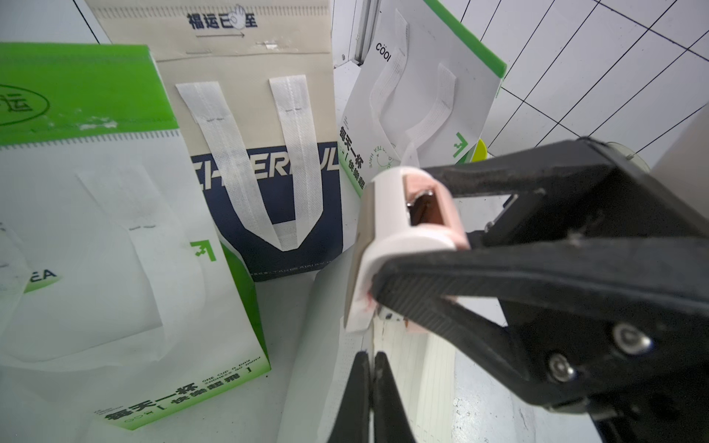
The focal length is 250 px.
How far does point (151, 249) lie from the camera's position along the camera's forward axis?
136 mm

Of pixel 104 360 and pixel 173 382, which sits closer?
pixel 104 360

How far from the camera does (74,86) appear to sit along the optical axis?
96mm

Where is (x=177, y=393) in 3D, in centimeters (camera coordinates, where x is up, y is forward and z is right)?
(-13.2, 20.5, -15.6)

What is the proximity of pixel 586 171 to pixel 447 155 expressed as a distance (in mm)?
197

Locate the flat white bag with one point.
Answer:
[306, 344]

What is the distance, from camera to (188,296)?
154mm

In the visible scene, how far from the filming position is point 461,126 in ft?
0.844

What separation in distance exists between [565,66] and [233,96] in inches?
23.12

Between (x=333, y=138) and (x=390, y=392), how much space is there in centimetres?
18.3

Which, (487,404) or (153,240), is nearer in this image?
(153,240)

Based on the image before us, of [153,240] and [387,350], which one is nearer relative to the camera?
[153,240]

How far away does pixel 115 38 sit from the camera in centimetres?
13.0

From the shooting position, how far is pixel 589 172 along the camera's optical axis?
0.085 metres

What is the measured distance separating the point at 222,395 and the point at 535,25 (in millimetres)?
713

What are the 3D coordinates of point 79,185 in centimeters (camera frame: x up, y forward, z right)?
(1.6, 11.1, -12.8)

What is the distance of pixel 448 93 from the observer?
0.251 m

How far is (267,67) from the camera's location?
16.4 centimetres

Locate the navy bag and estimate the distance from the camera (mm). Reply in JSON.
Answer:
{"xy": [273, 212], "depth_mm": 218}
